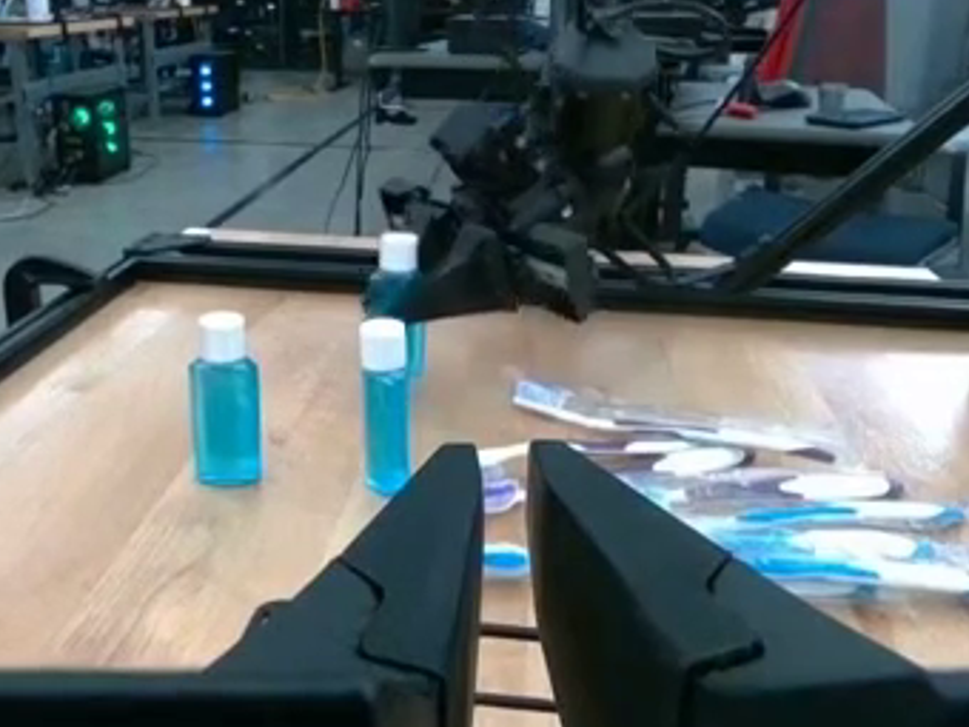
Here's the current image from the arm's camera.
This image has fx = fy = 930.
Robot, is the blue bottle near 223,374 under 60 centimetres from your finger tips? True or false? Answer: True
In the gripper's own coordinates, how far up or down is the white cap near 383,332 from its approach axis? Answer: Down by 10.9 centimetres
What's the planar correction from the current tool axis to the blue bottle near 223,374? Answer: Left by 10.6 centimetres, down by 13.3 centimetres
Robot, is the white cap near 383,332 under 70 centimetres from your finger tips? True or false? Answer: True
